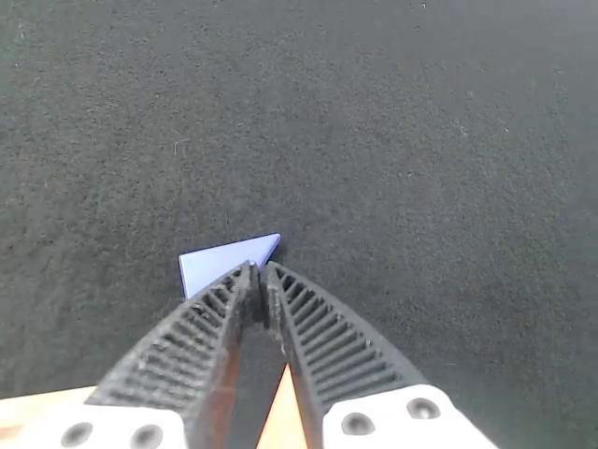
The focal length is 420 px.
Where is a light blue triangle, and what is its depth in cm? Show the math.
Position in the image: (204, 266)
Opposite edges: (181, 277), (270, 255)
Apparent size = sqrt((270 - 181)**2 + (277 - 255)**2) = 92 px
Real size ~ 4.1 cm
Depth = focal length * real size / apparent size = 420 * 4.1 / 92 = 18.7 cm
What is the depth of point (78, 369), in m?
0.17
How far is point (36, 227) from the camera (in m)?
0.20
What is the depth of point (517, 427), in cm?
17.6
